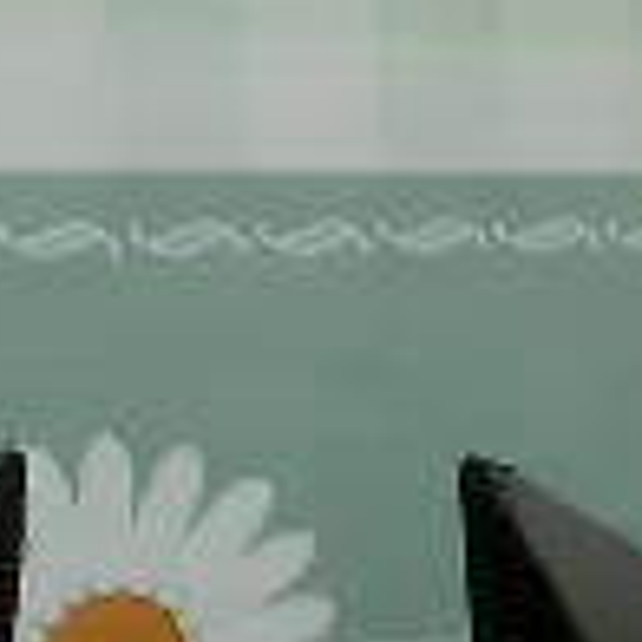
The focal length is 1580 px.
Judging from the image, how far is the point at (455, 409) from the point at (88, 16), in centimeters?
Answer:
14.5 cm
Estimate the camera's range to the point at (62, 278). Use centimeters.
Answer:
40.4 cm
Check: the point at (474, 29) nearer than 20 cm to camera? Yes or no?
Answer:
no
Camera-to-point at (488, 337) range, in centimeters?
Answer:
44.0 cm
What's the depth of the point at (455, 409) in this frame, in centimeters?
Answer:
43.5 cm
